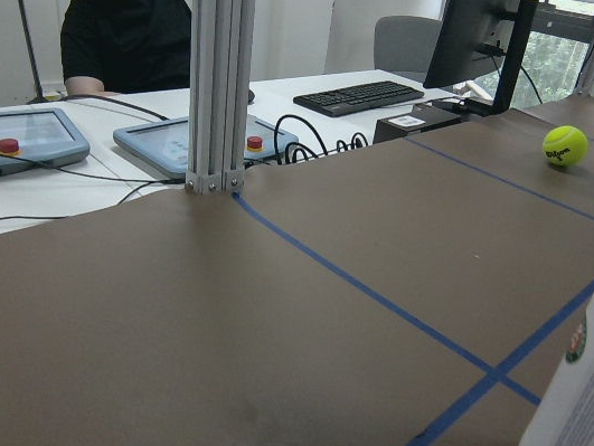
**Which lies at a shorter distance from the camera: the surface at (x=130, y=169) or the surface at (x=341, y=362)?**
The surface at (x=341, y=362)

**how far apart the surface at (x=231, y=295) and the surface at (x=252, y=290)
Give it in centimetres.**
2.2cm

**So how far away from us is the surface at (x=60, y=296) in this picture, in centimetres?**
43.6cm

**How far back from the lens is the surface at (x=229, y=290), in centimetres?**
47.1cm

**Now find how far the surface at (x=311, y=293) is from the surface at (x=229, y=290). Give it in centimetres.**
7.5cm

